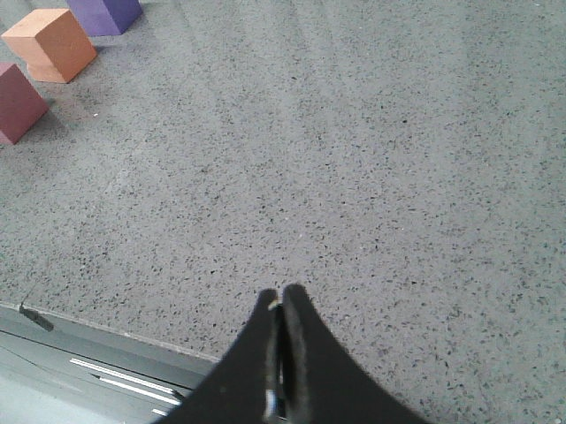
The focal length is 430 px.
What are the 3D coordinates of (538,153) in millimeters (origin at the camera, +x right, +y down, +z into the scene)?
(176, -33, 300)

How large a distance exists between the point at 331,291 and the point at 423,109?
0.578ft

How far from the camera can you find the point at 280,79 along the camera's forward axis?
42.8cm

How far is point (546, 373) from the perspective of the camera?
21.4 cm

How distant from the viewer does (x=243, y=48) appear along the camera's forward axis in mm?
482

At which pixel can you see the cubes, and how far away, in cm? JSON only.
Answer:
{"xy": [49, 42], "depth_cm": 49.0}

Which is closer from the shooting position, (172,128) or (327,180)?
(327,180)

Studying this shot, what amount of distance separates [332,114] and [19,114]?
1.078ft

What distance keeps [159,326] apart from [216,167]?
0.141m

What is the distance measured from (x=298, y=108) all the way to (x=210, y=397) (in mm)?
345

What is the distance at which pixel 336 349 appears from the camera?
82 mm

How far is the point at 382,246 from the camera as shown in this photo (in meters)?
0.281

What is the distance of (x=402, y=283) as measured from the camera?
10.27 inches

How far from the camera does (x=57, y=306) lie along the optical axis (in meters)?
0.309

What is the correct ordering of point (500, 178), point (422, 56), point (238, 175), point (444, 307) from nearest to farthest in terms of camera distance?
point (444, 307)
point (500, 178)
point (238, 175)
point (422, 56)

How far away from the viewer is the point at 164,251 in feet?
1.047

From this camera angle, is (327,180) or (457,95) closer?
(327,180)

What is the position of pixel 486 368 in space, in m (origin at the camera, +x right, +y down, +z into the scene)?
(0.104, 0.084, 0.222)
